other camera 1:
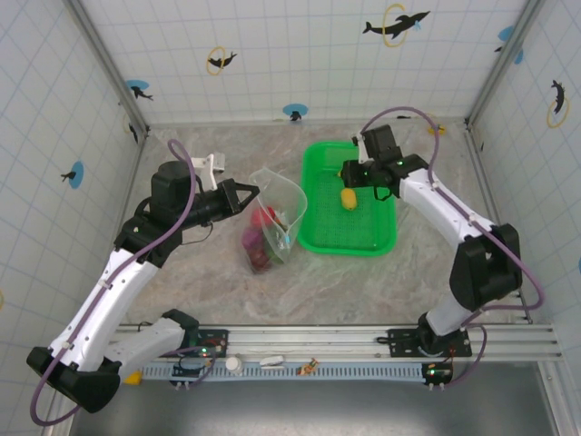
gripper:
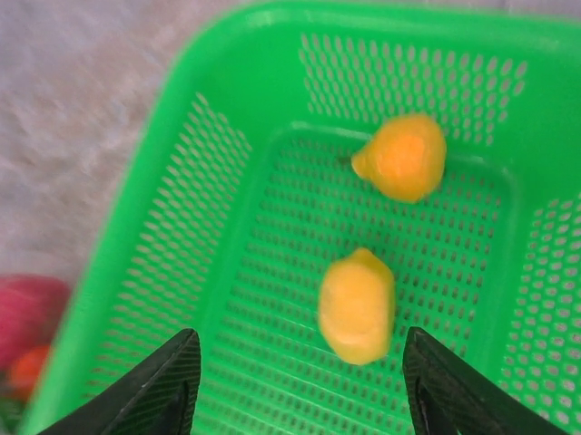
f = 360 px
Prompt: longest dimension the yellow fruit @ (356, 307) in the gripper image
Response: Around 2.8 in, longest side.

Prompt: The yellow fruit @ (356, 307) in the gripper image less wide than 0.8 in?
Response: no

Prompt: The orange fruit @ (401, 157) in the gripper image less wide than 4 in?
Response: yes

